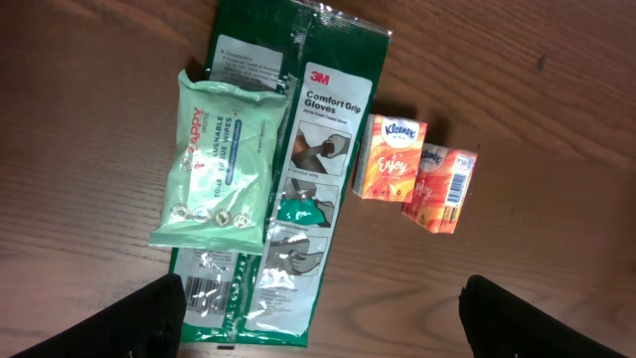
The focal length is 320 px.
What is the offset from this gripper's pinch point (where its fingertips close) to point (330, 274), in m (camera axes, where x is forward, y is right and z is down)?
(0.224, 0.010, 0.060)

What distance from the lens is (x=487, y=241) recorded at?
368 millimetres

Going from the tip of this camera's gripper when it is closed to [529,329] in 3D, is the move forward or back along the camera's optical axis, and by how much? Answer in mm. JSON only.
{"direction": "back", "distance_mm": 30}

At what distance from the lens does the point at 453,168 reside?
268 mm

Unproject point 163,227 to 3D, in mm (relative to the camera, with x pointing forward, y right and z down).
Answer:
(237, -117, 35)

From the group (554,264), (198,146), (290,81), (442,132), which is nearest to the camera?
(198,146)

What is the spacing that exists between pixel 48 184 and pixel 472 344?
28.6cm

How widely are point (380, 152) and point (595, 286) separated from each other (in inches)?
16.22

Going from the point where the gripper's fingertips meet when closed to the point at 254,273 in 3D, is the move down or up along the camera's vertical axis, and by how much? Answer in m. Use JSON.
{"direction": "down", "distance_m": 0.047}

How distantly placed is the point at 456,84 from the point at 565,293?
33.7 cm

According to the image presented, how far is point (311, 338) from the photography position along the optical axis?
0.331 m

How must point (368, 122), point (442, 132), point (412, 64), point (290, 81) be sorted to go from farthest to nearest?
1. point (442, 132)
2. point (412, 64)
3. point (368, 122)
4. point (290, 81)

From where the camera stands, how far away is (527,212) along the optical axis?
37.5cm

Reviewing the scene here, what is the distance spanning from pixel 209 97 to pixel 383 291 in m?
0.256

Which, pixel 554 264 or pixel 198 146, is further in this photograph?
pixel 554 264

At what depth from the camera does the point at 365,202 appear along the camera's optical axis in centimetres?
31.2

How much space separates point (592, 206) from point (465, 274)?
19.8cm

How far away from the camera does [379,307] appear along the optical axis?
0.346 m

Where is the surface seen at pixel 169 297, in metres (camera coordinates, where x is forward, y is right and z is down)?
(0.091, -0.043, 0.033)

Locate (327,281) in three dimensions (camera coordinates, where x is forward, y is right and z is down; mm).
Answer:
(321, 6, 101)

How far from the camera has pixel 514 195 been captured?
36.4 cm

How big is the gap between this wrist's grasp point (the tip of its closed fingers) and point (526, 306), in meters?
0.053

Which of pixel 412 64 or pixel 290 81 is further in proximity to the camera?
pixel 412 64

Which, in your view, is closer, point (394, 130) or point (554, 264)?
point (394, 130)

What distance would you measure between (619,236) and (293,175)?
0.466 metres

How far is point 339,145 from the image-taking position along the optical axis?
276 millimetres

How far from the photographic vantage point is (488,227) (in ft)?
1.193
